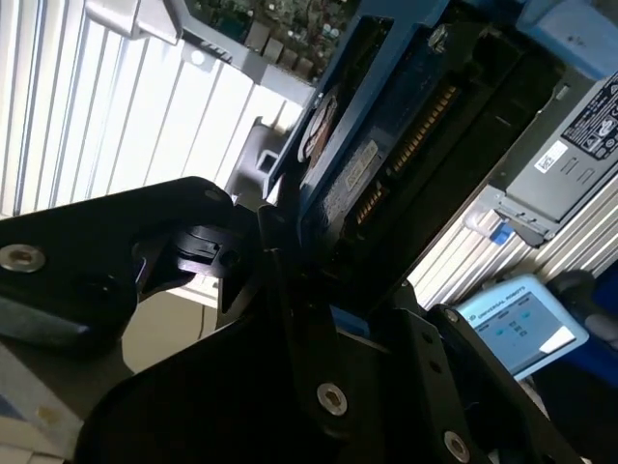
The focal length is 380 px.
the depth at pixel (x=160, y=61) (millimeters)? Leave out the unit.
413

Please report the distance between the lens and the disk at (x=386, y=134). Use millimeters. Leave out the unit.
96

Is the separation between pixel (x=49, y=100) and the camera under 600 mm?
yes

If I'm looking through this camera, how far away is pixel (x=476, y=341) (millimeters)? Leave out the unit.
109

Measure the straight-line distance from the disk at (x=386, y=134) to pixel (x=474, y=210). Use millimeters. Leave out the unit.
305

